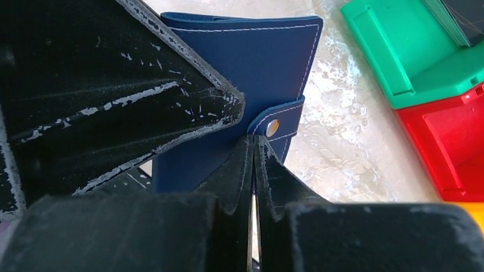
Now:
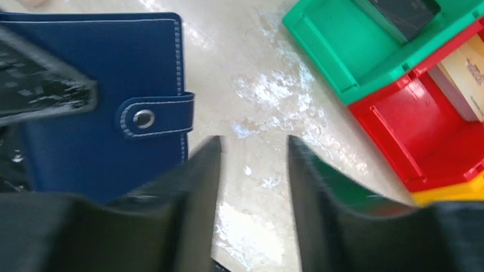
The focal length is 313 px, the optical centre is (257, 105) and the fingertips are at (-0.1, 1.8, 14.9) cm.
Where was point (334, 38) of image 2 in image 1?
[389, 32]
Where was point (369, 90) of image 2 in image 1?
[427, 98]
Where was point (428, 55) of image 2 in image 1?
out of view
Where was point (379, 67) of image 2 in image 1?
[432, 70]
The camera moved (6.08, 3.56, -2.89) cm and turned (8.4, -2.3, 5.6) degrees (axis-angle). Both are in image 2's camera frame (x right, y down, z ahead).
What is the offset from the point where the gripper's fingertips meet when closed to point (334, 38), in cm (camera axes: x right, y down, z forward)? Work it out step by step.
Match in image 1: (389, 32)
Lens distortion: small
Corrected for the turn = (389, 32) rotated by (-8.4, 2.3, -5.6) degrees = (395, 65)
Parallax in x = 395 - 334 = 61 px
Pixels from centre = 395 - 257 = 138 px
Depth = (focal length * move right - pixels from centre * move ahead) / parallax = (313 * 6.08 - 138 * (-2.89)) / 61 = (1903.04 - (-398.82)) / 61 = 2301.86 / 61 = 37.7 cm
Right of the camera = (x - centre x) * depth / focal length = (334 - 257) * 37.7 / 313 = 9.3 cm
Down from the camera = (y - centre y) * depth / focal length = (38 - 105) * 37.7 / 313 = -8.1 cm
From the fingertips = (right, down, depth) - fingertips = (9.3, -8.1, 37.7) - (-0.1, 1.8, 14.9) = (9.4, -9.9, 22.8) cm
If I closed now, would that point be between the fingertips? no
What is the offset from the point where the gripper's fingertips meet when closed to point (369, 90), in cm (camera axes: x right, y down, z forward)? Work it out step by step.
Match in image 1: (427, 98)
Lens distortion: small
Corrected for the turn = (427, 98) rotated by (-8.4, 2.3, -5.6) degrees = (445, 127)
Parallax in x = 445 - 369 = 76 px
Pixels from centre = 445 - 257 = 188 px
Depth = (focal length * move right - pixels from centre * move ahead) / parallax = (313 * 6.08 - 188 * (-2.89)) / 76 = (1903.04 - (-543.32)) / 76 = 2446.36 / 76 = 32.2 cm
Right of the camera = (x - centre x) * depth / focal length = (369 - 257) * 32.2 / 313 = 11.5 cm
Down from the camera = (y - centre y) * depth / focal length = (90 - 105) * 32.2 / 313 = -1.5 cm
From the fingertips = (right, down, depth) - fingertips = (11.5, -1.5, 32.2) - (-0.1, 1.8, 14.9) = (11.6, -3.3, 17.3) cm
If I closed now, would that point be between the fingertips? no
